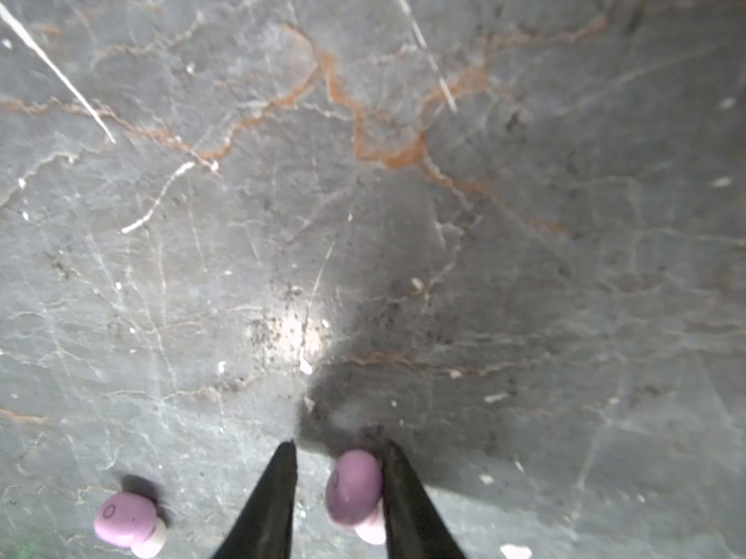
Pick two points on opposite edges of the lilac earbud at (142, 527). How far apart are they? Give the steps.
True span ≈ 2.7 cm
Opposite edges: (100, 508), (165, 538)
Apparent span = √((165 − 100)² + (538 − 508)²) = 72 px
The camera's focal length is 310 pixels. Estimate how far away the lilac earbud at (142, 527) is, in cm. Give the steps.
Depth = focal length × true span / apparent span = 310 × 2.7 / 72 = 11.6 cm
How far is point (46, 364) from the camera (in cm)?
11.9
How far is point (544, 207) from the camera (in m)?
0.07
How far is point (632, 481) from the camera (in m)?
0.08
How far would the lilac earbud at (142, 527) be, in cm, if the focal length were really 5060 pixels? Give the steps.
Depth = focal length × true span / apparent span = 5060 × 2.7 / 72 = 189.8 cm
